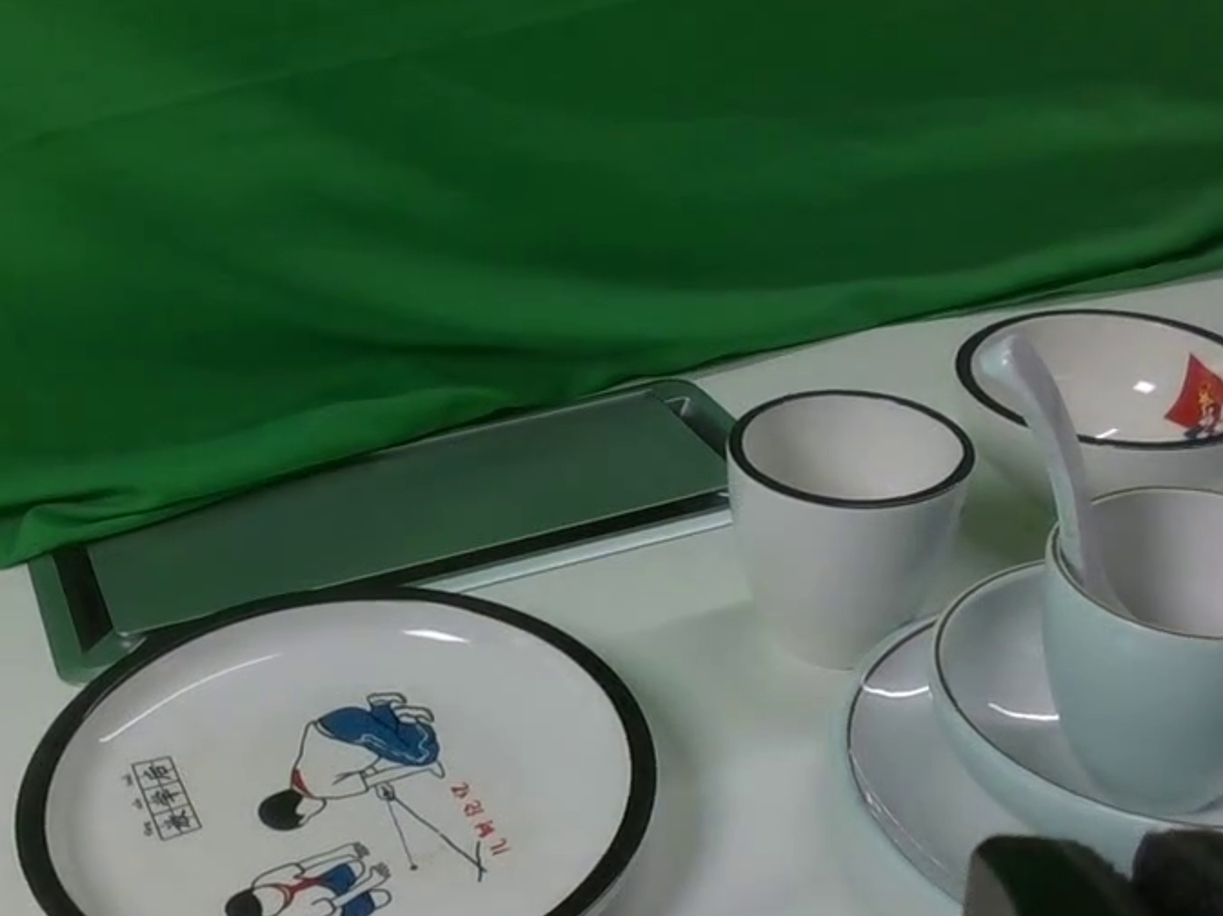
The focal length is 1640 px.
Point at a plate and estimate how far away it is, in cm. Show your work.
Location: (338, 795)
Edge pixels: (16, 824), (653, 797)
Size in pixels = sqrt((653 - 16)**2 + (824 - 797)**2) = 638 px
True size ~ 18.6 cm
Depth = focal length * true size / size in pixels = 1640 * 18.6 / 638 = 47.8 cm
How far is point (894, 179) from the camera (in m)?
0.751
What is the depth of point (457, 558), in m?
0.623
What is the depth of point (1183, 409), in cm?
62.7
